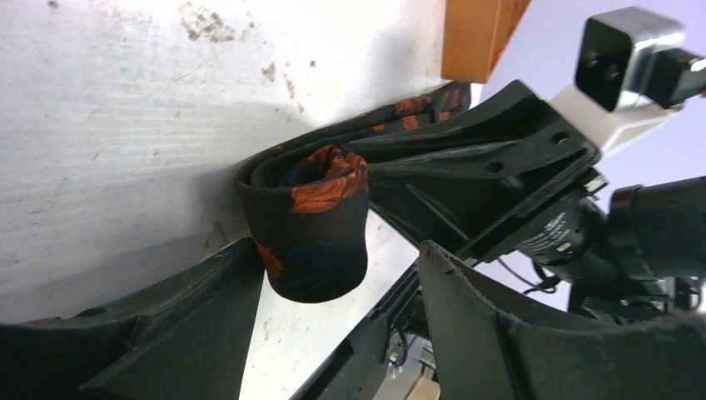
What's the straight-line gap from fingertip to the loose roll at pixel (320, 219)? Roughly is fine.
About 1 inch straight-line.
